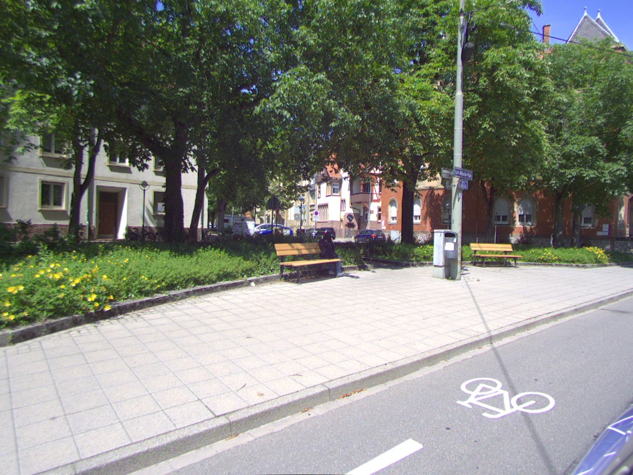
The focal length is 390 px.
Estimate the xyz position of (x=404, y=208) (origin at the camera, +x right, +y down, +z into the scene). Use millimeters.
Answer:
(4497, -1422, 20179)

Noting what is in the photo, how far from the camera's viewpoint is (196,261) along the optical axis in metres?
7.79

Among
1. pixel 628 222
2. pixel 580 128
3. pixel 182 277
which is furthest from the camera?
pixel 628 222

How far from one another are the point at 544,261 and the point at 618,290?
6.16 meters

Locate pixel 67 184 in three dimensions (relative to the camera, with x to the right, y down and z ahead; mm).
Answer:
(-15020, -3095, 23247)

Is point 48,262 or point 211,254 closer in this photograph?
point 48,262

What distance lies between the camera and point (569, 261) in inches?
661

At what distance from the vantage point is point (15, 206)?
835 inches

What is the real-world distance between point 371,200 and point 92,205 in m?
37.9

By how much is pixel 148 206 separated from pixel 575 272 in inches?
970

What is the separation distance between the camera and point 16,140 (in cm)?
1773

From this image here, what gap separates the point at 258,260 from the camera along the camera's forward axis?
30.3 feet

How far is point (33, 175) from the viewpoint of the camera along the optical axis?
21.9 m

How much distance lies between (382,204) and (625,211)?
2200 centimetres

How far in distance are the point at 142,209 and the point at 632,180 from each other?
27.7m

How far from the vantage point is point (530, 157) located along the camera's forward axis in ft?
52.8

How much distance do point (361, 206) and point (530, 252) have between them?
41894mm

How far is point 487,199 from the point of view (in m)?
32.9

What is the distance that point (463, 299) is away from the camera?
800 cm

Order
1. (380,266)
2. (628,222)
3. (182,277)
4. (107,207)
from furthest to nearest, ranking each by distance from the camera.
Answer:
(628,222) > (107,207) > (380,266) > (182,277)

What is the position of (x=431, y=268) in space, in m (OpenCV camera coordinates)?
(3.75, 0.97, 13.01)

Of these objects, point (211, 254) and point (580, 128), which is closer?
point (211, 254)

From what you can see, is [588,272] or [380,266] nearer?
[380,266]
